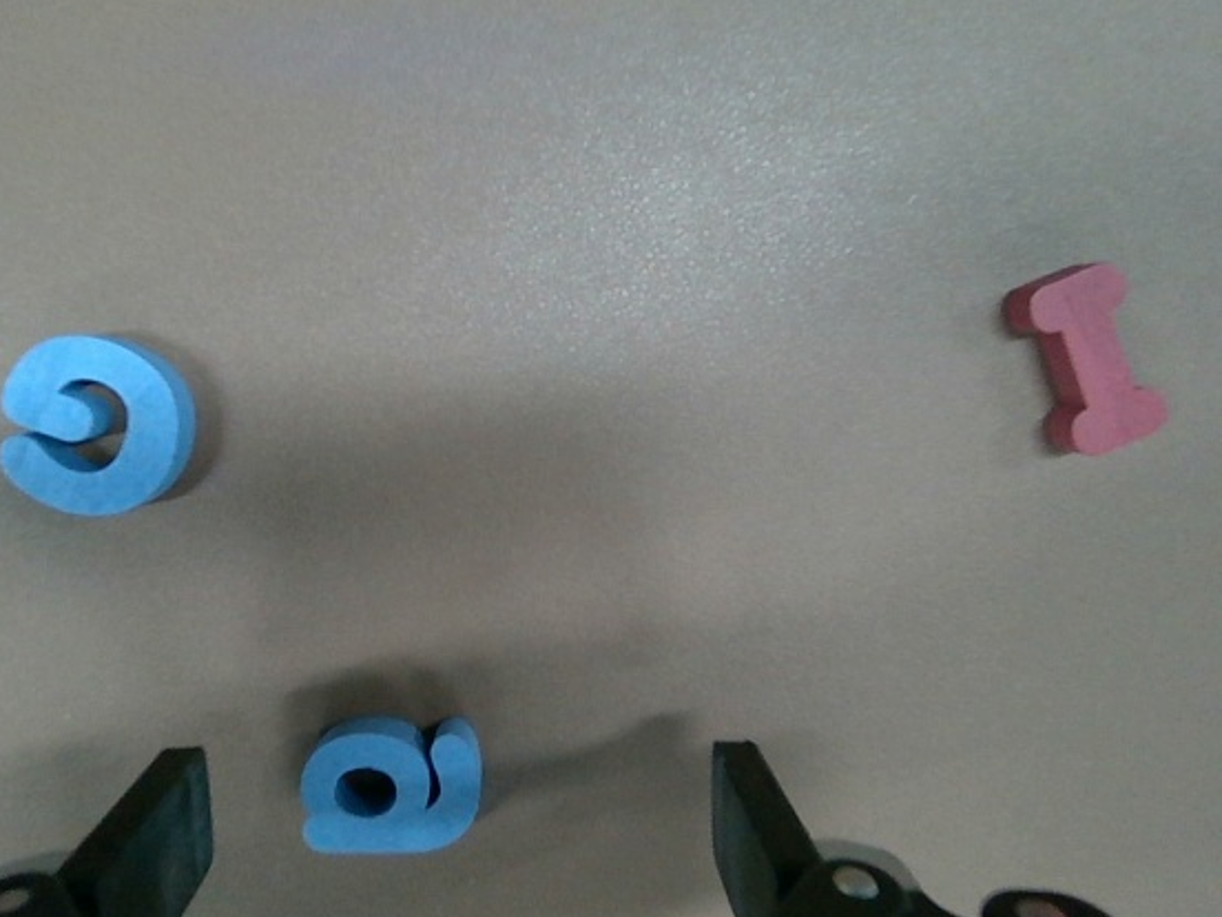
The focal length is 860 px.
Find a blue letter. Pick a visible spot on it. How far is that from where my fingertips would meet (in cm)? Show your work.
Where the fingertips would meet: pixel (461, 758), depth ≈ 16.4 cm
Blue letter: pixel (49, 399), depth ≈ 14.7 cm
Forward = object depth − fingertip depth = 14.7 − 16.4 = -1.7 cm
Right of the fingertips ≈ -7.0 cm
Down from the fingertips ≈ -6.8 cm
Total distance = √(forward² + right² + down²) = √((-1.7)² + (-7.0)² + (-6.8)²) = 9.9 cm
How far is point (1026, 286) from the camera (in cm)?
15.3
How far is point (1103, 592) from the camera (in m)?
0.163
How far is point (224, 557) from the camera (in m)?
0.159
